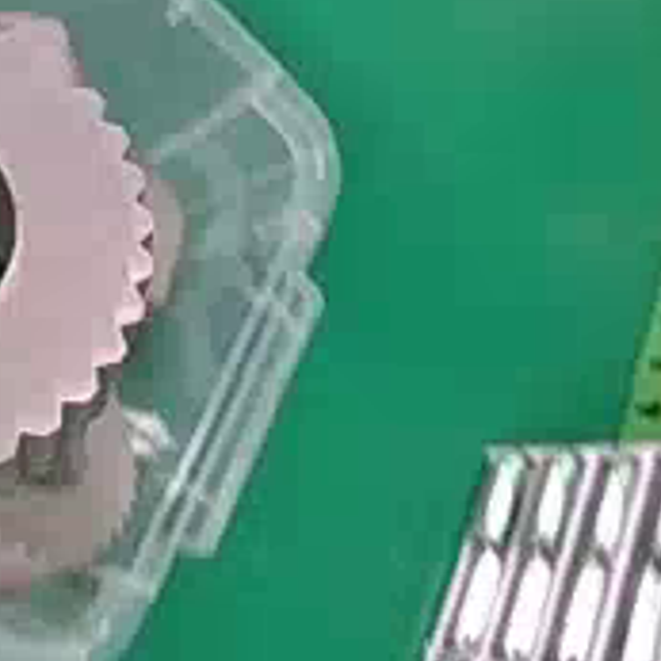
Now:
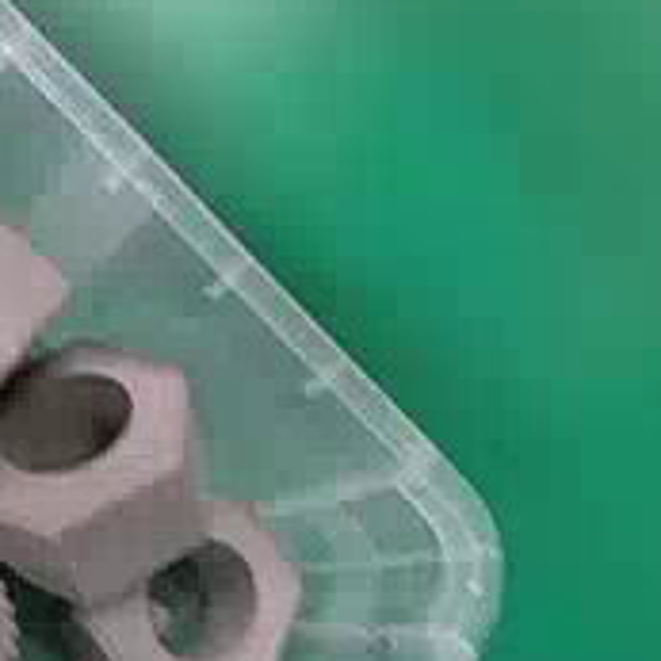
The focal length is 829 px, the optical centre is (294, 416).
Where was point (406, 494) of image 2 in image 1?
[259, 108]
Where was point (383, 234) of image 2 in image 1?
out of view
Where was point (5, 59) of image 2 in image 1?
out of view
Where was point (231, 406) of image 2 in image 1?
[106, 54]
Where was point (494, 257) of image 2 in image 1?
out of view
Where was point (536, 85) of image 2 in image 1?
out of view
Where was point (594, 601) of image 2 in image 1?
[438, 249]
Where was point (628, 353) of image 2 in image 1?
[463, 30]
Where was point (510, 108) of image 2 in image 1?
out of view
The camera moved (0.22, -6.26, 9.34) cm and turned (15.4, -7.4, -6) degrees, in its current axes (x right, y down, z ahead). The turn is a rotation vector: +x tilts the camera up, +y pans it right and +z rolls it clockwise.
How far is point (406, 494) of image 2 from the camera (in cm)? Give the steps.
Match in image 1: (259, 108)
Lens distortion: small
Corrected for the turn = (259, 108) rotated by (-15.4, 7.4, 6) degrees = (385, 346)
Parallax in y = 346 - 494 = -148 px
Pixels from centre = 346 - 416 = -70 px
Depth = (focal length * move down - pixels from centre * move ahead) / parallax = (829 * (-6.26) - (-70) * 9.34) / (-148) = (-5189.54 - (-653.8)) / (-148) = -4535.74 / (-148) = 30.6 cm
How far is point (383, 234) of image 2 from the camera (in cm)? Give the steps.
Match in image 1: out of view, so can't triangulate
Estimated depth ~ 51.9 cm
